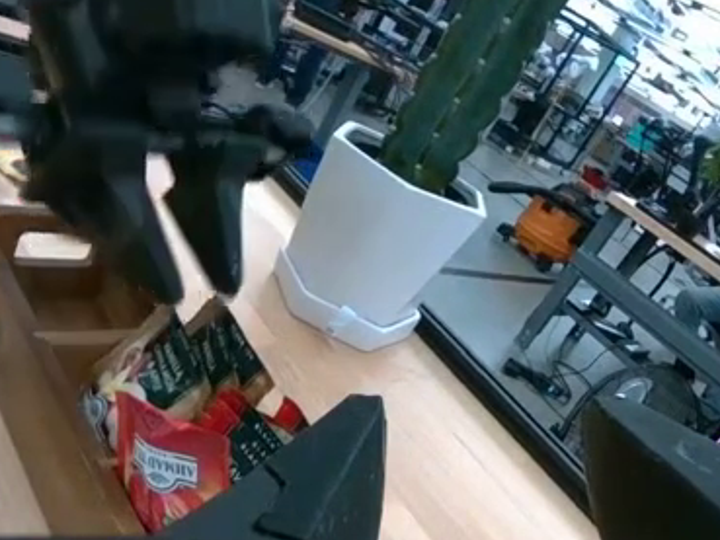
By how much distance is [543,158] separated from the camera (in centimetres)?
462.4

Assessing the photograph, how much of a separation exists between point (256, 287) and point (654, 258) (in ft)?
8.704

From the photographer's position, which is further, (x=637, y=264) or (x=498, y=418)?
(x=637, y=264)

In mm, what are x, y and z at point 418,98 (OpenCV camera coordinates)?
(44, -126, 469)

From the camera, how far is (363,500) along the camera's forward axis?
8.2cm

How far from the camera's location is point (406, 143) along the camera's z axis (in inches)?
18.78

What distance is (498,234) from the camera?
4.193 m

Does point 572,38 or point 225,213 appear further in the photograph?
point 572,38

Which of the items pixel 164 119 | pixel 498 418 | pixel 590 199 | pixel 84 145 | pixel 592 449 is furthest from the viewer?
pixel 590 199

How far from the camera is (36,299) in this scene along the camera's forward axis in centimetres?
37.1

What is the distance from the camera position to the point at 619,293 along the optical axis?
2.336 meters

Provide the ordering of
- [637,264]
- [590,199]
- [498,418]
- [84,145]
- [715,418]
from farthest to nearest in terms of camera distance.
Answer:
[590,199], [637,264], [715,418], [498,418], [84,145]

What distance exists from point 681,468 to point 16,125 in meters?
0.257

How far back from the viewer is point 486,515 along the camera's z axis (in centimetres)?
40.9

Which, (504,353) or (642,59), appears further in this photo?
(642,59)

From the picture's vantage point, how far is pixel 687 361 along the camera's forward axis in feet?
6.724

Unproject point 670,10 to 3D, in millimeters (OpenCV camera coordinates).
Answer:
(2079, -1740, 4100)

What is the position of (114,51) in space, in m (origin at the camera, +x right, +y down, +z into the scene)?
(-0.103, -0.092, 0.281)

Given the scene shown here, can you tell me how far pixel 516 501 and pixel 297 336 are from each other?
0.660 feet

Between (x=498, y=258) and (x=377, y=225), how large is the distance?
11.359ft

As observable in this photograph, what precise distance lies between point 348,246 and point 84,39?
0.781 ft

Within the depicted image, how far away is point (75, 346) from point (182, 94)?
12.6 centimetres

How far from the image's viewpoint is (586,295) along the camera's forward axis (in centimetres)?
285.0
